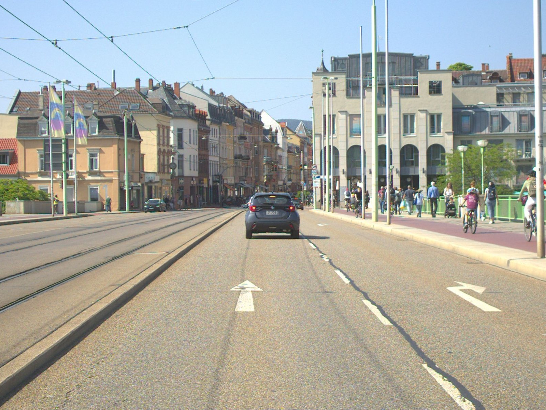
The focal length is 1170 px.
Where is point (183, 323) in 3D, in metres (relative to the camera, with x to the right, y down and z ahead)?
(-1.00, 1.32, 13.15)

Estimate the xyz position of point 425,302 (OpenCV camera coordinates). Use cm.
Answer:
(208, 132, 1591)

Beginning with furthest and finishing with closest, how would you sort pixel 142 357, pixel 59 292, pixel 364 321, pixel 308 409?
pixel 59 292 > pixel 364 321 > pixel 142 357 > pixel 308 409

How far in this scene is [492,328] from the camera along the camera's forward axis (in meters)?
12.9

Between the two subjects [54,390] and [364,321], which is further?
[364,321]

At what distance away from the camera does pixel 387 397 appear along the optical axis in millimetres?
8614

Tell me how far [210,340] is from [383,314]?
3145mm

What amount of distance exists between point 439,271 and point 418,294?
4.97m

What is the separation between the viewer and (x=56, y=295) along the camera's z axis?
15678 mm

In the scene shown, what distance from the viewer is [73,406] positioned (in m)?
8.21

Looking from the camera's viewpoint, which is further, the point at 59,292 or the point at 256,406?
the point at 59,292

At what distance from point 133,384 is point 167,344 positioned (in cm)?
240

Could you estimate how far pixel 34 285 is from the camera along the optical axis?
17554 mm

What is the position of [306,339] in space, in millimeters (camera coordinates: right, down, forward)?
(341, 1348, 11859)

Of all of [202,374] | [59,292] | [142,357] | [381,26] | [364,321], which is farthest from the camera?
[381,26]

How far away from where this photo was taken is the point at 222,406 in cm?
813

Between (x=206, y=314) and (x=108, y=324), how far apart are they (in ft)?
4.87

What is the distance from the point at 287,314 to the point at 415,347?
127 inches

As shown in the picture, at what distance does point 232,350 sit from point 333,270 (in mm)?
10731

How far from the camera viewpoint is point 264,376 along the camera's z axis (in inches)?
375

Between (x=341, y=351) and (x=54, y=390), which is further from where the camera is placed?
(x=341, y=351)

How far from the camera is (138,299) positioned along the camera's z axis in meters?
15.8

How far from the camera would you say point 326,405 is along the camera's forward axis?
8.21 m
